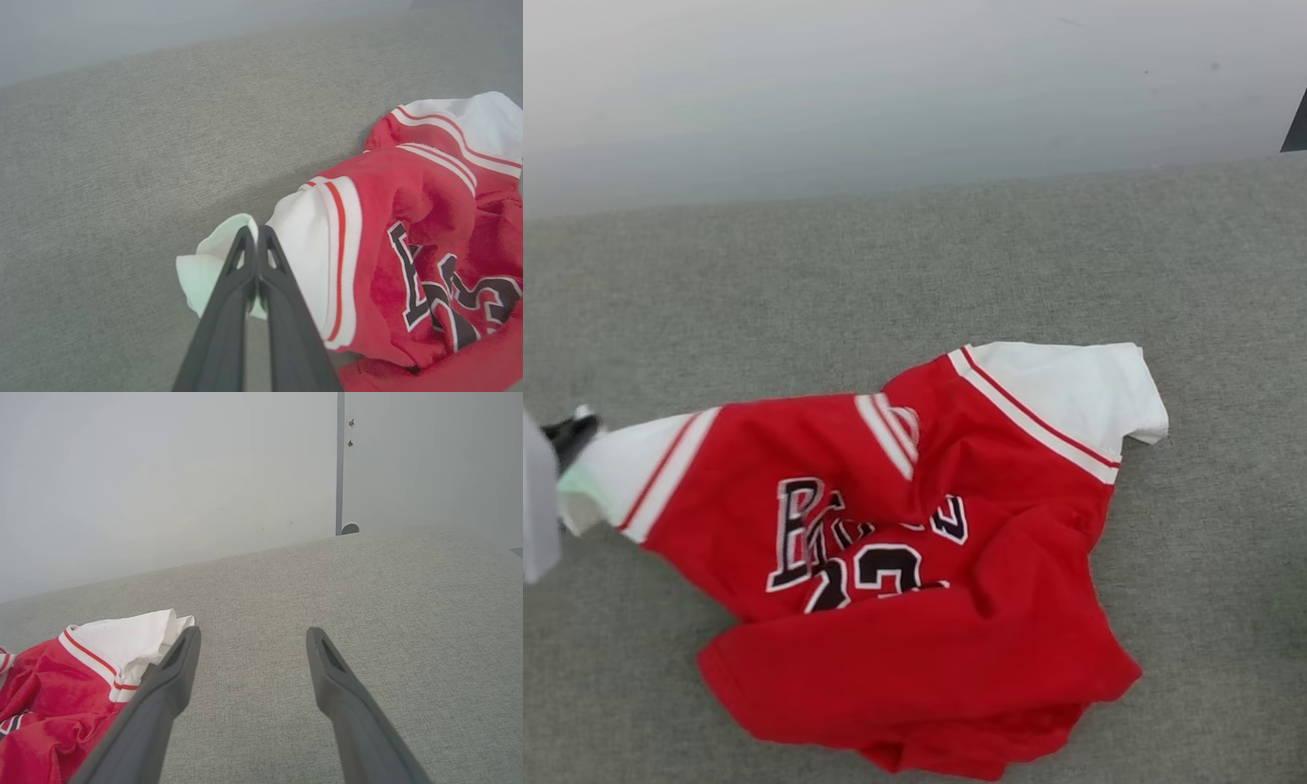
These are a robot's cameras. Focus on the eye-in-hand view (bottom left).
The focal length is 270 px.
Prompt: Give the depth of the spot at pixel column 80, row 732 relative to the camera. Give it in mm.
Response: ~195 mm.

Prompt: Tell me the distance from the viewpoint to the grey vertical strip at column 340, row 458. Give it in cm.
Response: ~56.8 cm.

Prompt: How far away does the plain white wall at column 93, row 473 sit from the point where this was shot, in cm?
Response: ~50.4 cm.

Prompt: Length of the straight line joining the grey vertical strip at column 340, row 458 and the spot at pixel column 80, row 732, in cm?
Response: ~60.9 cm.

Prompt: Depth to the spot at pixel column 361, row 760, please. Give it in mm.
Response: ~64 mm.

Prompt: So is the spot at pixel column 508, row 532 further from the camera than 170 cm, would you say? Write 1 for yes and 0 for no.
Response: 0

